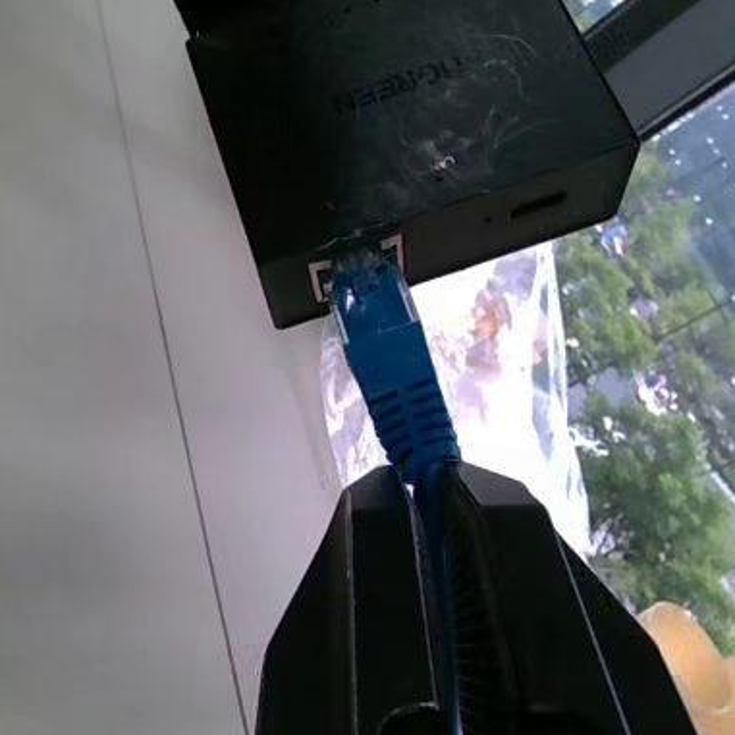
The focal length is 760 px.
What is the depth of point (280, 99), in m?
0.099
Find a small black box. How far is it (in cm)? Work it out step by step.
Position in the image: (450, 132)
Opposite edges: (224, 164), (584, 50)
Apparent size = √((584 − 224)² + (164 − 50)²) = 378 px
Actual size ≈ 4.8 cm
Distance from the camera = focal length × actual size / apparent size = 760 × 4.8 / 378 = 9.7 cm
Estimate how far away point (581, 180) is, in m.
0.094
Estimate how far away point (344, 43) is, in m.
0.099
